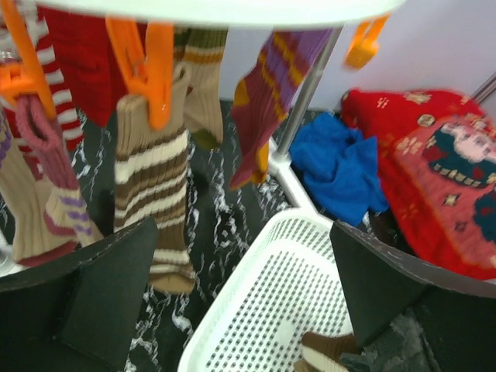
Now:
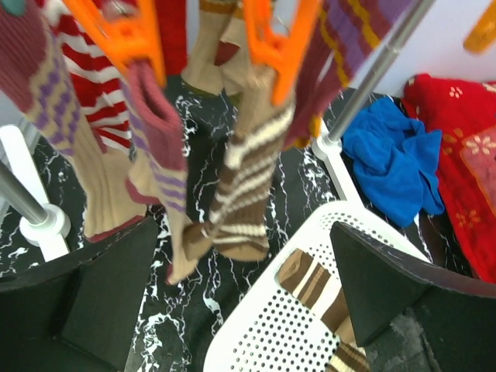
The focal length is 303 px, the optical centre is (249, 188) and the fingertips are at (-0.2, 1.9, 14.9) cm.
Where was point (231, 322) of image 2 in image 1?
[201, 333]
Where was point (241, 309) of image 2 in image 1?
[210, 320]
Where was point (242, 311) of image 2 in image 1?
[212, 324]
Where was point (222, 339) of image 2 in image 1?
[193, 351]
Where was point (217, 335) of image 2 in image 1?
[187, 347]
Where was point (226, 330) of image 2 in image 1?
[197, 340]
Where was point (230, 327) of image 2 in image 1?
[201, 338]
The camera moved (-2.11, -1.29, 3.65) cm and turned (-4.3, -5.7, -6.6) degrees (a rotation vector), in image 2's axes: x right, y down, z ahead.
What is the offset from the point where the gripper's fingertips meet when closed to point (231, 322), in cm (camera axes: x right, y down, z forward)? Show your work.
In image 1: (201, 333)
Lens distortion: small
Corrected for the turn = (201, 333) rotated by (4.3, 5.7, 6.6) degrees = (218, 300)
Parallax in y = 300 - 322 = -22 px
Pixels from centre = 300 - 188 = 112 px
Depth = (focal length * move down - pixels from centre * move ahead) / parallax = (303 * (-1.29) - 112 * 3.65) / (-22) = (-390.87 - 408.8) / (-22) = -799.67 / (-22) = 36.3 cm
Right of the camera = (x - centre x) * depth / focal length = (231 - 249) * 36.3 / 303 = -2.2 cm
Down from the camera = (y - centre y) * depth / focal length = (322 - 188) * 36.3 / 303 = 16.1 cm
Offset = (right, down, depth) - fingertips = (-2.2, 16.1, 36.3) - (-0.2, 1.9, 14.9) = (-2.0, 14.2, 21.4) cm
Between the fingers? no
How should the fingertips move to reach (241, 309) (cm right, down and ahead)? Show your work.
In image 1: (210, 320)
Lens distortion: small
Corrected for the turn = (210, 320) rotated by (4.3, 5.7, 6.6) degrees = (228, 289)
Parallax in y = 289 - 309 = -20 px
Pixels from centre = 289 - 188 = 101 px
Depth = (focal length * move down - pixels from centre * move ahead) / parallax = (303 * (-1.29) - 101 * 3.65) / (-20) = (-390.87 - 368.65) / (-20) = -759.52 / (-20) = 38.0 cm
Right of the camera = (x - centre x) * depth / focal length = (241 - 249) * 38.0 / 303 = -1.0 cm
Down from the camera = (y - centre y) * depth / focal length = (309 - 188) * 38.0 / 303 = 15.2 cm
Offset = (right, down, depth) - fingertips = (-1.0, 15.2, 38.0) - (-0.2, 1.9, 14.9) = (-0.8, 13.3, 23.1) cm
Between the fingers? no
